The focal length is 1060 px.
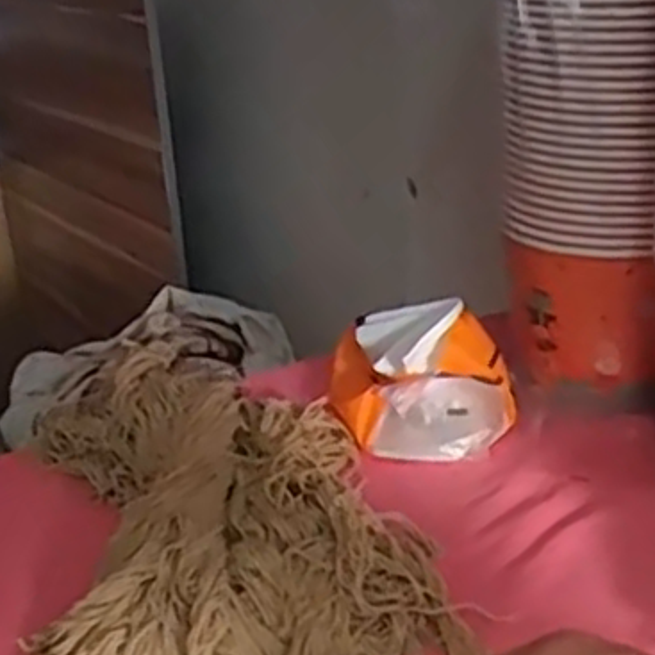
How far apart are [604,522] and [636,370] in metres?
0.151

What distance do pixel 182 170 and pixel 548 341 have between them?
0.995 metres

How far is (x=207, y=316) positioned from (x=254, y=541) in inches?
32.16

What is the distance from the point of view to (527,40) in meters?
0.725

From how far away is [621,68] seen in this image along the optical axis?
0.696 m

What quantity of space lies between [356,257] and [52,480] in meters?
0.866

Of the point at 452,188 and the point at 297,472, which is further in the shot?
the point at 452,188

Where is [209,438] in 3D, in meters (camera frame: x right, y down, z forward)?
(-0.077, 0.072, 0.696)

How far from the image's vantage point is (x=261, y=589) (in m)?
0.585

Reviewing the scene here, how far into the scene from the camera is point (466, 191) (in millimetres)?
1341

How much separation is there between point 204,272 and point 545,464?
3.427ft

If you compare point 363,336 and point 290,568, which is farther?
point 363,336

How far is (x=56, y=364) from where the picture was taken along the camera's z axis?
1455mm

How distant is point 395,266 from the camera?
1.521 m

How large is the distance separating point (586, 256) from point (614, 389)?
108 mm

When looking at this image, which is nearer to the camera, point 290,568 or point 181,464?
point 290,568

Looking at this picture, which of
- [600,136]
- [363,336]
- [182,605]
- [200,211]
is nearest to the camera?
[182,605]

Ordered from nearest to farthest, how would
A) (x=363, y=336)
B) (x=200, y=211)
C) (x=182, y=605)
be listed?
1. (x=182, y=605)
2. (x=363, y=336)
3. (x=200, y=211)

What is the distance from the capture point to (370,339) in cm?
82.5

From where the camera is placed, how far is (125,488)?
28.95 inches

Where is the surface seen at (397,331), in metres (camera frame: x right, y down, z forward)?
(0.053, 0.002, 0.808)

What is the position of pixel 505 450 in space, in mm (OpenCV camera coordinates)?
(124, 85, 745)

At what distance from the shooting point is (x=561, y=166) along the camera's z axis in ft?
2.494
